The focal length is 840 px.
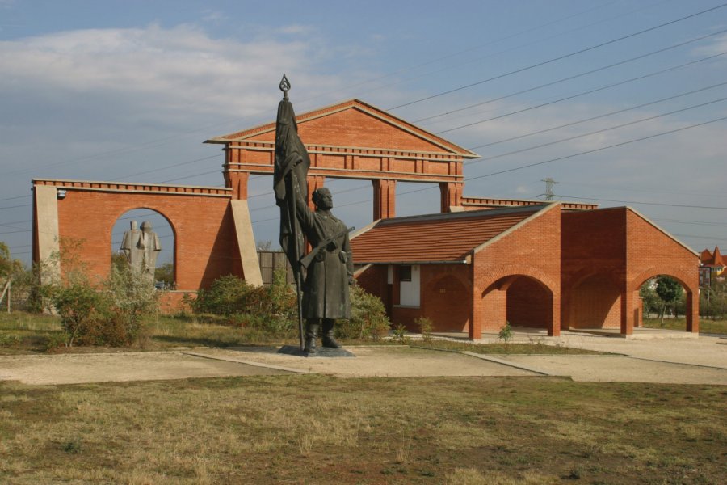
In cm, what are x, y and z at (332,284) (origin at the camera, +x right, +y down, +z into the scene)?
(-59, 80, 1588)

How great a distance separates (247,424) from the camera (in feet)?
30.6

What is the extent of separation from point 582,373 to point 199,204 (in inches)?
789

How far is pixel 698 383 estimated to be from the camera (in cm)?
1408

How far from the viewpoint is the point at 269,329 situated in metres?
21.0

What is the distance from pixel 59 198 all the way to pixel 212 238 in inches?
223

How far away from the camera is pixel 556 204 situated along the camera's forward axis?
82.1ft

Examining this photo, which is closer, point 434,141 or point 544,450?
point 544,450

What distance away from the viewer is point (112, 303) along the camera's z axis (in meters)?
17.6

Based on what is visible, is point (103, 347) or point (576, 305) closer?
point (103, 347)

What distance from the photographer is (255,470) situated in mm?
7414

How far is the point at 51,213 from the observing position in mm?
29203

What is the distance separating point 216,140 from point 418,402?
23.0 meters

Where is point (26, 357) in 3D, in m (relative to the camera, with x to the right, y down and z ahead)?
(-6.05, 2.06, 15.02)

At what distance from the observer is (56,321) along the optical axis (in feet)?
76.8

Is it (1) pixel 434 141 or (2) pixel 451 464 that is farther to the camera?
(1) pixel 434 141

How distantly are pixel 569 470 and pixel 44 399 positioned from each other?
6.54 m

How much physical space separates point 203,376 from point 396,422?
179 inches

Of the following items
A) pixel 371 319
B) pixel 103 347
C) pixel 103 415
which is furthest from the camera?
pixel 371 319

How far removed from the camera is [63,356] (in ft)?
50.4

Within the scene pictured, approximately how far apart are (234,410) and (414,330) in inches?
639

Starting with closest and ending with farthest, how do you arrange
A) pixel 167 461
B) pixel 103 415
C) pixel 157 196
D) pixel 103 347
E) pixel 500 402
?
pixel 167 461 < pixel 103 415 < pixel 500 402 < pixel 103 347 < pixel 157 196

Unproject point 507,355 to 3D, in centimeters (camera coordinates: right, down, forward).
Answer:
(311, 243, 1808)
